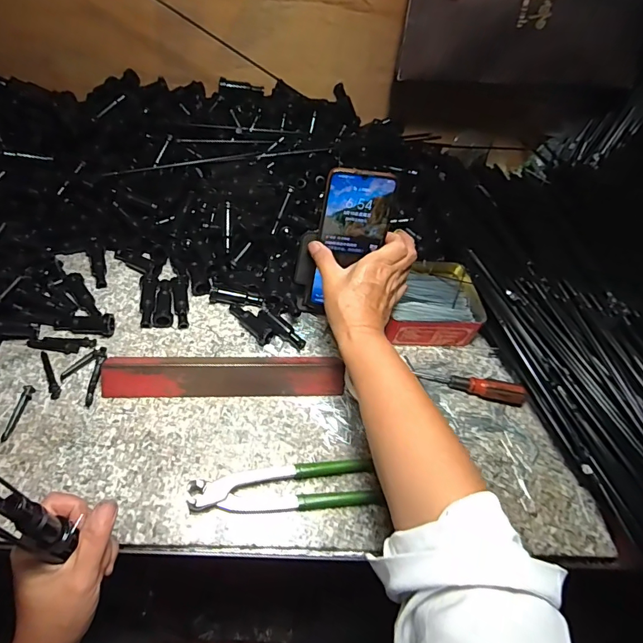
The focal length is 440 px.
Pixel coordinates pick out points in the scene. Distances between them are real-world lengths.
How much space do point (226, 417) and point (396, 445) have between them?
0.188 m

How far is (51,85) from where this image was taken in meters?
0.599

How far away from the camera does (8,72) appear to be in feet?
1.934

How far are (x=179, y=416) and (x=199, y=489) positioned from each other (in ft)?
0.271

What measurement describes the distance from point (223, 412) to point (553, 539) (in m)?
0.343

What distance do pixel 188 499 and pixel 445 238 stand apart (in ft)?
1.465

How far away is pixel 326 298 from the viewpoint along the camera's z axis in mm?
467

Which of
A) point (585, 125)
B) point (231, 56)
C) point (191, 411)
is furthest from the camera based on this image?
point (585, 125)

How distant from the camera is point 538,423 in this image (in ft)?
1.747

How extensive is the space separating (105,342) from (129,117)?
34.1cm

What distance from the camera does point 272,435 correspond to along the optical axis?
0.459 metres

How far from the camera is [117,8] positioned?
21.50 inches

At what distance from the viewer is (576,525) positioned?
469 mm

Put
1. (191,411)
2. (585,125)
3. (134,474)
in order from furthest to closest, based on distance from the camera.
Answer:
(585,125), (191,411), (134,474)

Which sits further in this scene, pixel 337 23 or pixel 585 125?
pixel 585 125

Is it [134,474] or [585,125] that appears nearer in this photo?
[134,474]

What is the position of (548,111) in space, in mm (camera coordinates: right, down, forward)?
(335, -315, 694)

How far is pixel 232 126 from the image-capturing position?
0.602m

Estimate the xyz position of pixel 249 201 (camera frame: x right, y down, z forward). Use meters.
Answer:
(-0.098, -0.160, 0.573)

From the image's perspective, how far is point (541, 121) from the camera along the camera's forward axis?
2.295 ft

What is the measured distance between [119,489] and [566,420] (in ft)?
1.483

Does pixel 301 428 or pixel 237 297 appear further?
pixel 237 297

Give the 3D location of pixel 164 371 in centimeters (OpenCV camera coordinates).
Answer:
(-17.1, 5.4, 46.0)
